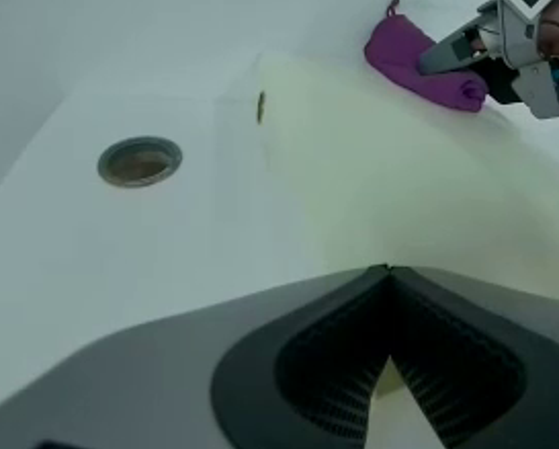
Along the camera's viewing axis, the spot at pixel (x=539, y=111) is 18.1 cm out.
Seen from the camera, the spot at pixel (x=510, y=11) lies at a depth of 14.3 cm.
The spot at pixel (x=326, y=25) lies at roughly 29.0 cm from the camera.
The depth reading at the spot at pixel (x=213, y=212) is 23.5 cm.
